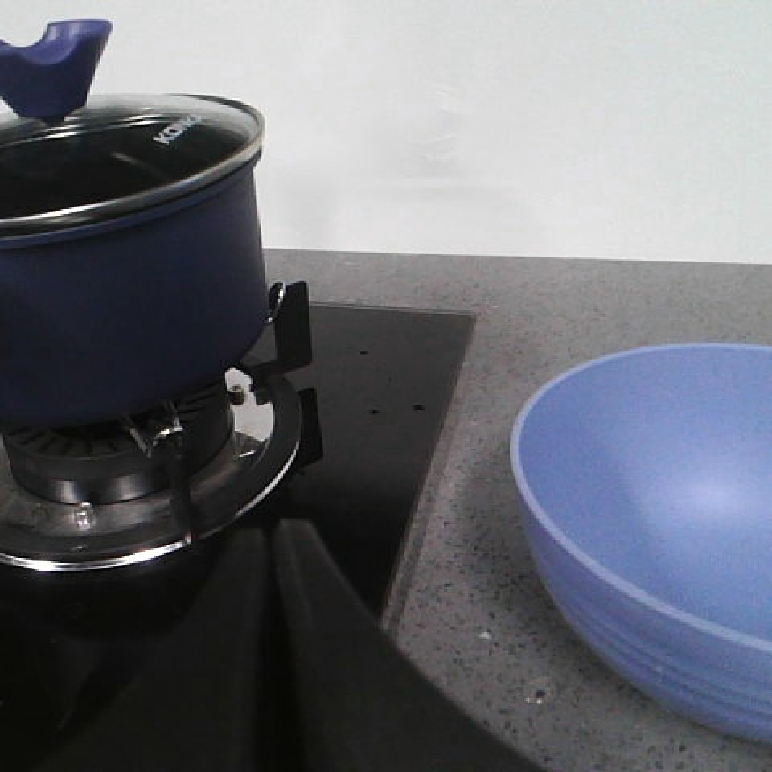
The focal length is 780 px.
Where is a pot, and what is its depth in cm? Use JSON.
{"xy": [68, 250], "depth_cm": 26.2}
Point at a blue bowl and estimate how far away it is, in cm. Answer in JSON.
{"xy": [647, 454], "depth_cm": 31.7}
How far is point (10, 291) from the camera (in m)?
0.27
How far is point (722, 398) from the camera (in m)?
0.31
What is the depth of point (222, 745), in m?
0.06
